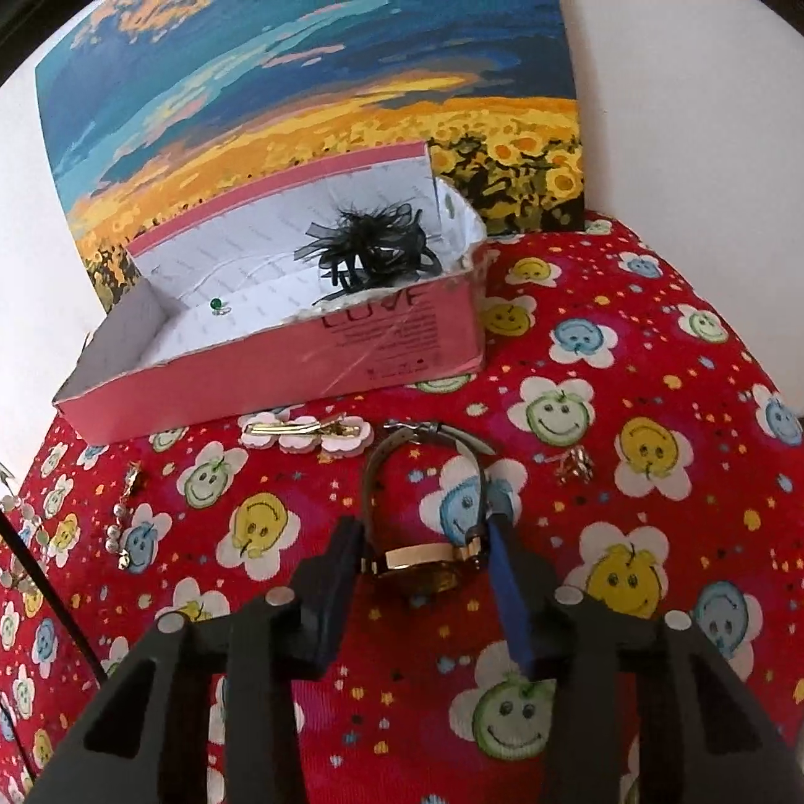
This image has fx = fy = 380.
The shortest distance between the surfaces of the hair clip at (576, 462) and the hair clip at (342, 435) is 7.0 cm.
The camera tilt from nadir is 45 deg.
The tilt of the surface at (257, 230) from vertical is 5 deg.
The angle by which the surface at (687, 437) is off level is 0 deg.
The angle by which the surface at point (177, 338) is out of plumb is 89 deg.
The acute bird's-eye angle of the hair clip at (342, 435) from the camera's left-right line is 11 deg.
